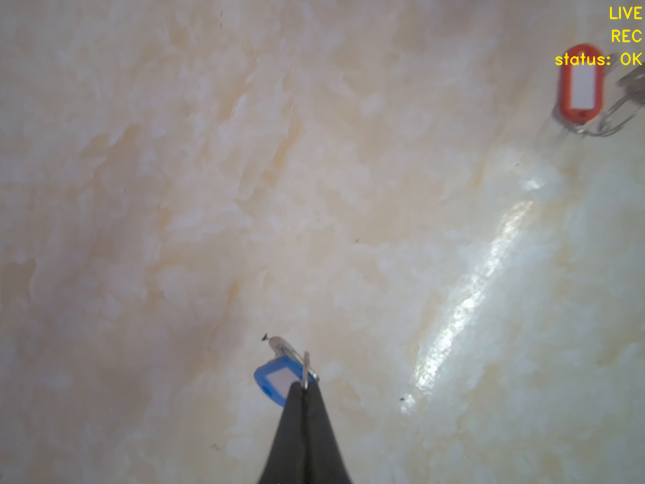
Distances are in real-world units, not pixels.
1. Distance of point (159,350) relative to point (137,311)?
Just about 3.1 cm.
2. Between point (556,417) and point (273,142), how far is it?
About 25.2 cm apart.
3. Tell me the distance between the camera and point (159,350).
About 18.7 cm from the camera.
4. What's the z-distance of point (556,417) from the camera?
Estimated at 18.7 cm.
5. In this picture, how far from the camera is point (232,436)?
About 18.6 cm from the camera.
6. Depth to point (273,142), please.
It's 19.1 cm away.
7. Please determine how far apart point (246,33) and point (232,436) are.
Approximately 26.9 cm.
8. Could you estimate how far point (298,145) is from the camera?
Roughly 19.1 cm from the viewpoint.
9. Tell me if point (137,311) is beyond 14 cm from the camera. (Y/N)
Y
